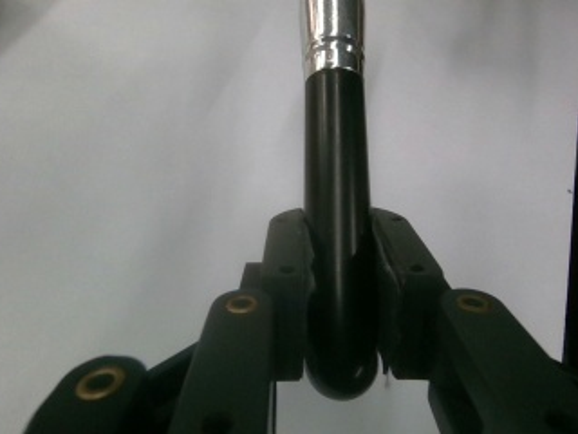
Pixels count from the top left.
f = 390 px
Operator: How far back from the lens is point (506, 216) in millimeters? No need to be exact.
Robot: 185 mm
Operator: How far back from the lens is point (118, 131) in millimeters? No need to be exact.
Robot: 177 mm
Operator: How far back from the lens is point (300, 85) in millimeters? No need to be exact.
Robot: 205 mm
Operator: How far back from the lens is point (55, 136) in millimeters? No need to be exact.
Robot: 172 mm
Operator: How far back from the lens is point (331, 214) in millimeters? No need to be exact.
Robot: 86 mm
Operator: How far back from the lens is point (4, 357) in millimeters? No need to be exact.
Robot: 131 mm
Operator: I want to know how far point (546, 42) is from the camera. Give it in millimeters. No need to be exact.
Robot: 254 mm
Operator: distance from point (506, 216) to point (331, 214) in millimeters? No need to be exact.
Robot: 138 mm
